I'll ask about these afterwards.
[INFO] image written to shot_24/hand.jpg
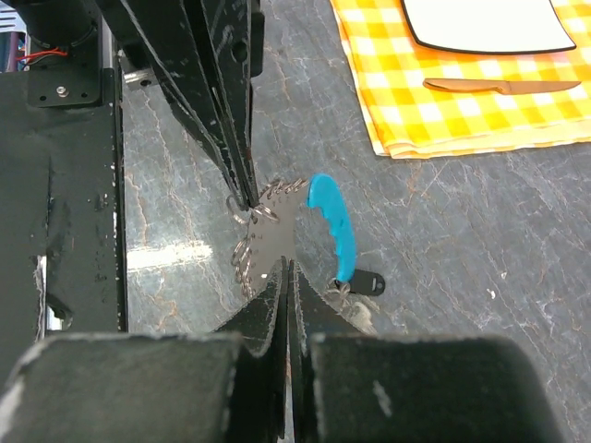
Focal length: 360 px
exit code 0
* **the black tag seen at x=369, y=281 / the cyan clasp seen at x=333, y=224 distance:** 8.9 cm
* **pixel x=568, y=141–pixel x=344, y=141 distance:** 27.3 cm
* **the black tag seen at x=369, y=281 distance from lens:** 35.0 cm
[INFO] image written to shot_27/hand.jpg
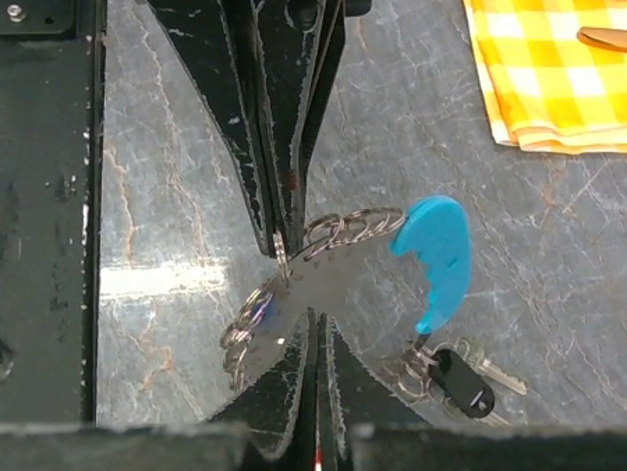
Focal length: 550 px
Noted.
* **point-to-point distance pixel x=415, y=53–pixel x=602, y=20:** 15.4 cm
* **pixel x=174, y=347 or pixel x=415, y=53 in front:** pixel x=174, y=347
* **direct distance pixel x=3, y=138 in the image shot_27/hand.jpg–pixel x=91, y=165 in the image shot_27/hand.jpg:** 5.8 cm
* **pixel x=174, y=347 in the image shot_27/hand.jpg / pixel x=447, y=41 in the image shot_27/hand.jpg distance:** 29.1 cm
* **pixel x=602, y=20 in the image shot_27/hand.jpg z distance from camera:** 42.0 cm
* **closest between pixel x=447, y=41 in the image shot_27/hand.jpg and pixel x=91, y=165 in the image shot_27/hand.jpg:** pixel x=91, y=165 in the image shot_27/hand.jpg
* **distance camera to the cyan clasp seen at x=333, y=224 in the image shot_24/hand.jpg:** 29.4 cm
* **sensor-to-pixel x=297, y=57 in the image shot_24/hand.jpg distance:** 43.2 cm
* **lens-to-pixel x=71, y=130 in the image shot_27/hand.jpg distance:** 35.9 cm
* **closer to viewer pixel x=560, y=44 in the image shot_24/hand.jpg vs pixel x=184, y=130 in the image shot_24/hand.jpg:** pixel x=184, y=130 in the image shot_24/hand.jpg
